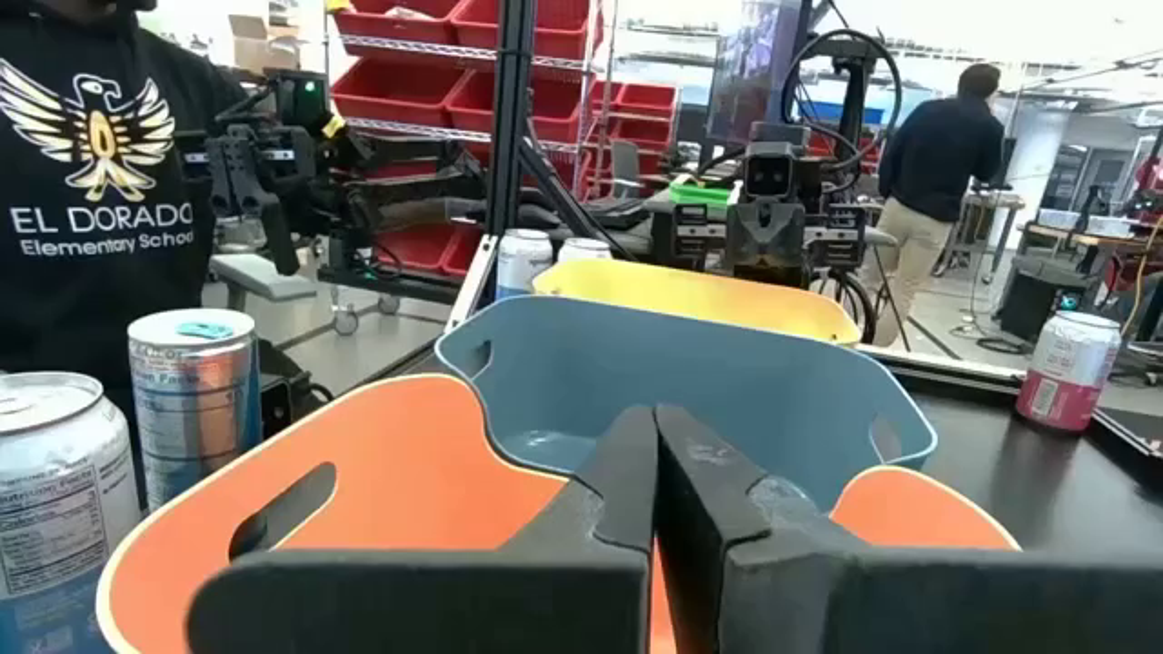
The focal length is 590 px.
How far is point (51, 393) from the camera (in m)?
0.236
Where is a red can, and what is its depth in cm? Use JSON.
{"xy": [1076, 351], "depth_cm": 62.9}
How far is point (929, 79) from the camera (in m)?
4.675
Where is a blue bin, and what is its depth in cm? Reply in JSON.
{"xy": [564, 360], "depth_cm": 44.6}
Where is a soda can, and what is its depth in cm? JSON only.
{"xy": [69, 511], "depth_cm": 22.2}
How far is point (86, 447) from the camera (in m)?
0.222
